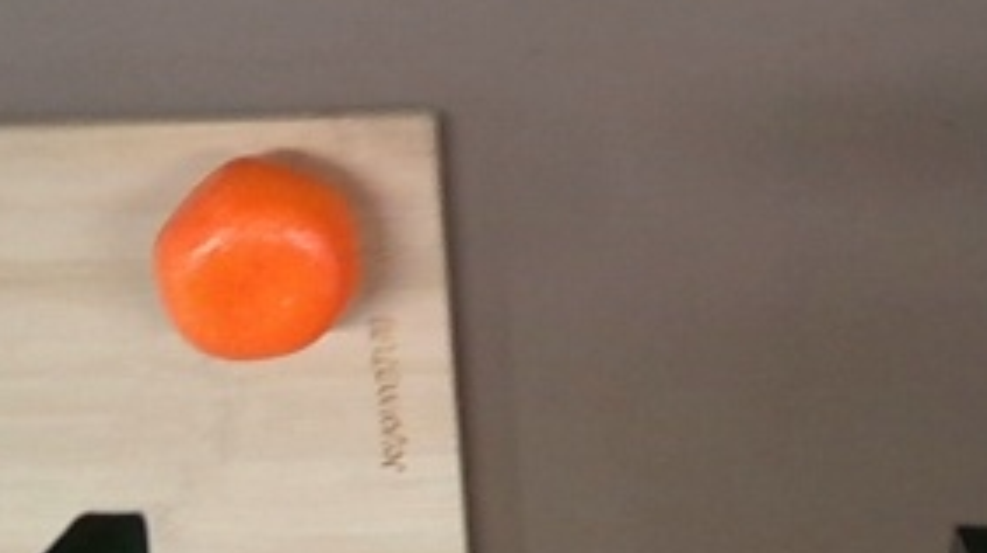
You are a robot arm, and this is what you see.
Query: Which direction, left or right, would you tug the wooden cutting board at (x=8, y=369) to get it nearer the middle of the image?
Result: right
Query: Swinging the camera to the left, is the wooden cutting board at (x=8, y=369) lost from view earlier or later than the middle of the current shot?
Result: later
